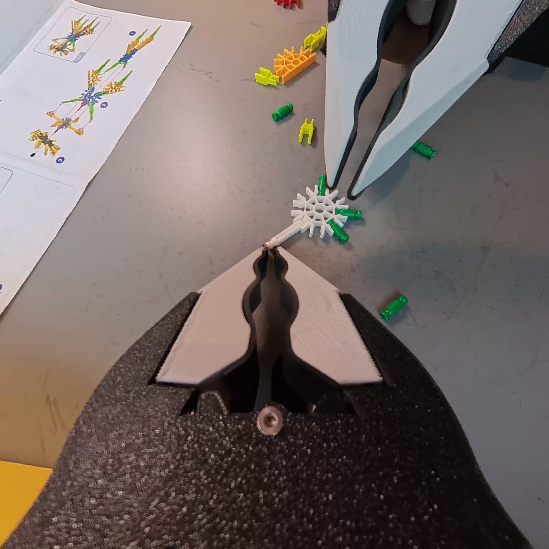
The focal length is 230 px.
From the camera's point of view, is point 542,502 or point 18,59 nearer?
point 542,502

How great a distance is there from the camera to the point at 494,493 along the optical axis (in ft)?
0.37

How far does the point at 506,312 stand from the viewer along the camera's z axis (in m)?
0.14

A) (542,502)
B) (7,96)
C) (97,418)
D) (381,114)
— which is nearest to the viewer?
(97,418)

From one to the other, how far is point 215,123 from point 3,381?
227 mm

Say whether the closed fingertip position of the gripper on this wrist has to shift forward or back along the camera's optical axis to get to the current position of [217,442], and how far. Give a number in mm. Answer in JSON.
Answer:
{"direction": "back", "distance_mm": 104}

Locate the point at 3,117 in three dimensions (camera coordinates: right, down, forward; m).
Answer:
(-0.237, -0.137, 0.201)

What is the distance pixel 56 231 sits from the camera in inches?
6.64

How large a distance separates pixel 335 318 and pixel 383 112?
18.4 centimetres

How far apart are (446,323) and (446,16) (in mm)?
140

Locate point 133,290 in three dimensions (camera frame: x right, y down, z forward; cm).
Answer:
(-9.4, 1.1, 15.3)

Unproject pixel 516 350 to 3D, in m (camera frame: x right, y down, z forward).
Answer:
(0.136, 0.043, 0.130)

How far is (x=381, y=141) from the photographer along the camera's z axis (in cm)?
10.3

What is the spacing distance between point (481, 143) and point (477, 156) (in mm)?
13

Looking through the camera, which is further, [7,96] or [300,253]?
[7,96]

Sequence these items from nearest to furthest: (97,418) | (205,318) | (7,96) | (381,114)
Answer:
(97,418)
(205,318)
(381,114)
(7,96)

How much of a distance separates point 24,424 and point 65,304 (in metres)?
0.07

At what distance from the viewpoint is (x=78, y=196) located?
0.578 ft

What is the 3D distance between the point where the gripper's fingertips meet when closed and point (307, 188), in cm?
5.2

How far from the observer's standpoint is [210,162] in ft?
0.58

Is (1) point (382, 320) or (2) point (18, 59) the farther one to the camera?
(2) point (18, 59)

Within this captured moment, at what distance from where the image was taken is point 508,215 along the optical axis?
0.498 feet

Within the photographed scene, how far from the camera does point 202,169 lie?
17.7 cm

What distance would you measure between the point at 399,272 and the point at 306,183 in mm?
89

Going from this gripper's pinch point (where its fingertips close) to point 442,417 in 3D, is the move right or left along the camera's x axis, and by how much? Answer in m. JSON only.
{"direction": "right", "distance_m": 0.041}

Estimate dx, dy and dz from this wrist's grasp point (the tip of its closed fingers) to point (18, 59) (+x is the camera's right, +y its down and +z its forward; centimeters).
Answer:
(-24.4, -19.1, 6.7)

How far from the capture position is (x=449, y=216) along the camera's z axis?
0.507 feet
